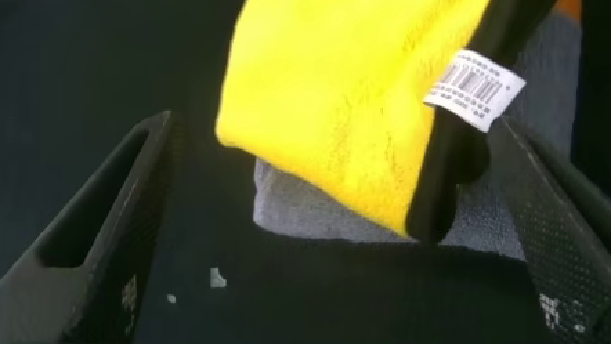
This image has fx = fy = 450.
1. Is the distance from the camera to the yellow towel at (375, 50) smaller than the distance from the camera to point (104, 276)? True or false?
false
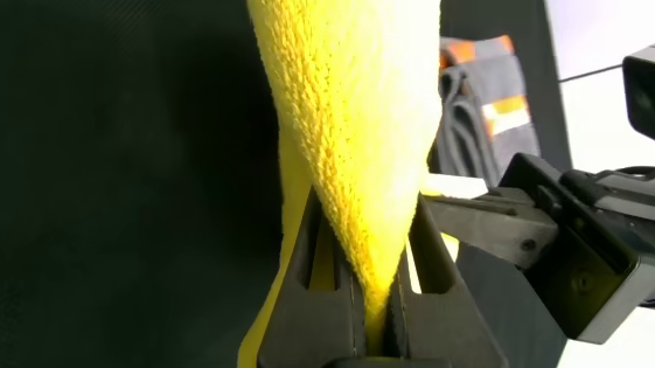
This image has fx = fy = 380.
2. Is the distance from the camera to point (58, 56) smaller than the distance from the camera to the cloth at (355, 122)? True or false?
false
